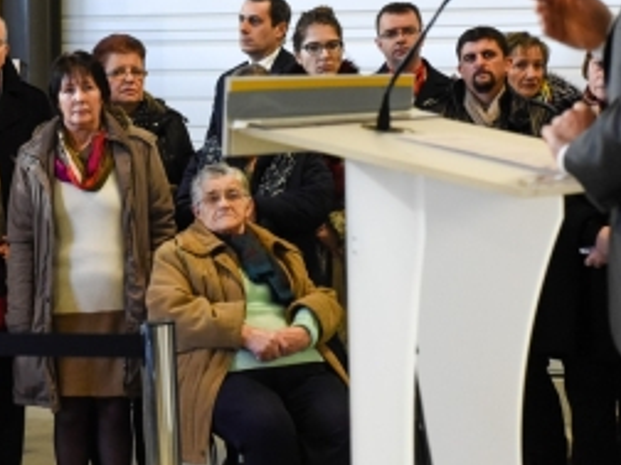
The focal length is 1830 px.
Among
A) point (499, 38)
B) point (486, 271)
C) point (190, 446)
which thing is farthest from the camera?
point (499, 38)

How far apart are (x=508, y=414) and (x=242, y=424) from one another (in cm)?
219

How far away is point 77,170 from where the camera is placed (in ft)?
16.6

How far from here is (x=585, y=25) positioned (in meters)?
2.53

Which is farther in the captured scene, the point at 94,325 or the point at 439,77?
the point at 439,77

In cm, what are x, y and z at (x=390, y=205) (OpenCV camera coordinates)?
(12, -4, 268)

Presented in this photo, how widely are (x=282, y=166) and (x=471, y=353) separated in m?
2.81

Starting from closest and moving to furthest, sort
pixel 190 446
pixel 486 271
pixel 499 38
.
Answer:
pixel 486 271
pixel 190 446
pixel 499 38

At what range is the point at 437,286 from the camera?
2651 millimetres

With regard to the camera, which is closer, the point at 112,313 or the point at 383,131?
the point at 383,131

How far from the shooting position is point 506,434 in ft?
8.71

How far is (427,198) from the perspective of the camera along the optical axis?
2632 mm

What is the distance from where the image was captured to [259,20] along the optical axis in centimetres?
612

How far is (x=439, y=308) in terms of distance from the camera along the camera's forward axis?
8.71ft

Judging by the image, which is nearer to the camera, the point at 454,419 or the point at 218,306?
the point at 454,419

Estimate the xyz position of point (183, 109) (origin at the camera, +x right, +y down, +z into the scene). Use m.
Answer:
(-0.60, -0.58, 8.60)

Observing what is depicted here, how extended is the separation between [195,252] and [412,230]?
232 centimetres

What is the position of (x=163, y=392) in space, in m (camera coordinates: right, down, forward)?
(-0.28, 0.31, 3.52)

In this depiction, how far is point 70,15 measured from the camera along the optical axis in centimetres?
876

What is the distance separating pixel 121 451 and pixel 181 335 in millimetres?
522

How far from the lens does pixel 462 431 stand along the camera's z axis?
2674 millimetres

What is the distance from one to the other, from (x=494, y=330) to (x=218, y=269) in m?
2.36

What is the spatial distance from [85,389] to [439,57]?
3463 millimetres
